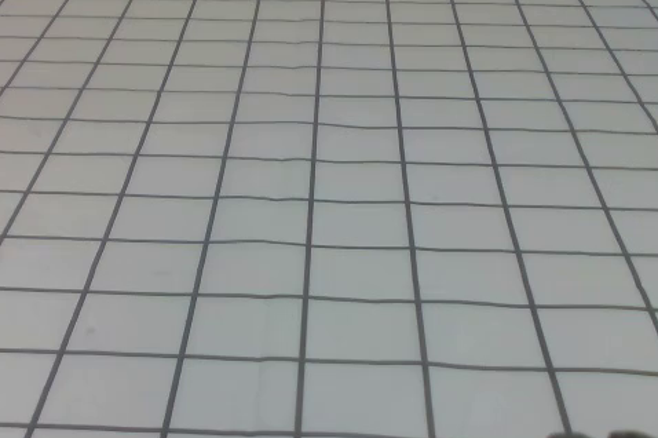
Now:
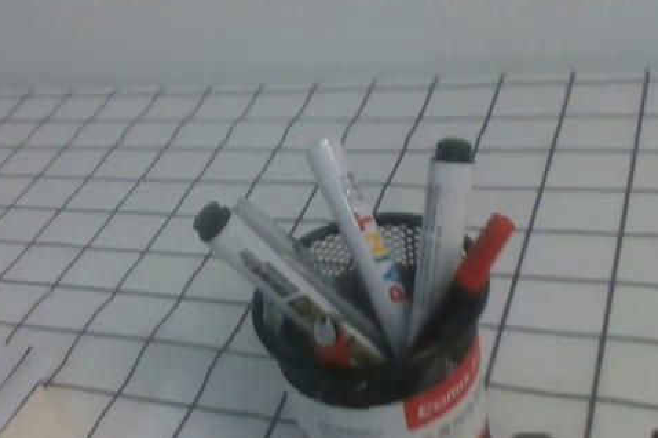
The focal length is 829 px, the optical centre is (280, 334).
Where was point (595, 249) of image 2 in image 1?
[19, 43]
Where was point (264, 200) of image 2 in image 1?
out of view
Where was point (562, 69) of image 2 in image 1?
out of view
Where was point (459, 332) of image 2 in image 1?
out of view
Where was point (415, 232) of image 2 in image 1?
out of view
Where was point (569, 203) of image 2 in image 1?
[9, 18]
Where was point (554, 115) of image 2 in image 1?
out of view
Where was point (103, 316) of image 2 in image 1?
out of view
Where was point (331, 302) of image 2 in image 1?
out of view
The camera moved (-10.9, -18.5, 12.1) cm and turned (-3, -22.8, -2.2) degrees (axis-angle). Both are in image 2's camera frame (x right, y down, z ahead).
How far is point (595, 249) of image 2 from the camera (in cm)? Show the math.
Match in image 1: (19, 43)
Lens distortion: small
With the camera's turn undone = (19, 43) rotated by (3, 22.8, 2.2) degrees = (367, 2)
Parallax in y = 2 − 249 = -247 px
Pixels from centre = 2 − 334 = -332 px
Depth = (focal length × move down − pixels from centre × move ahead) ÷ parallax = (829 × (-18.5) − (-332) × 12.1) ÷ (-247) = (-15336.5 − (-4017.2)) ÷ (-247) = -11319.3 ÷ (-247) = 45.8 cm
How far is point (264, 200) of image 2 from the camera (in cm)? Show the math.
Match in image 1: out of view, so can't triangulate
Estimated depth ≈ 57.6 cm
